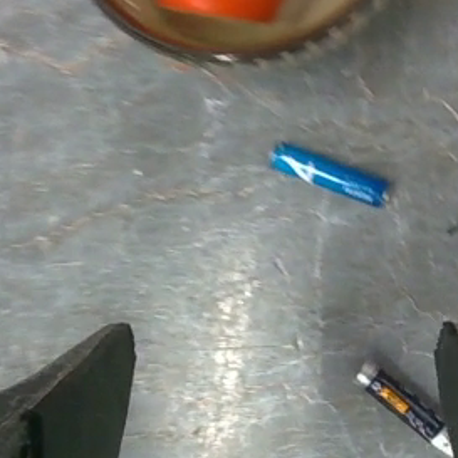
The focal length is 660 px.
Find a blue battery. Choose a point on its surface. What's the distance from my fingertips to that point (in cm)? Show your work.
Where the fingertips would meet: at (282, 343), depth ≈ 14.9 cm
Blue battery: at (297, 161), depth ≈ 23.3 cm
Ahead = object depth - fingertip depth = 23.3 - 14.9 = 8.4 cm
Right of the fingertips ≈ 0.4 cm
Down from the fingertips ≈ -5.4 cm
Total distance = √(ahead² + right² + down²) = √(8.4² + 0.4² + (-5.4)²) = 10.0 cm
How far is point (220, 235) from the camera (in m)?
0.24
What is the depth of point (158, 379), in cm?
24.8
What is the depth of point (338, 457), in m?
0.23
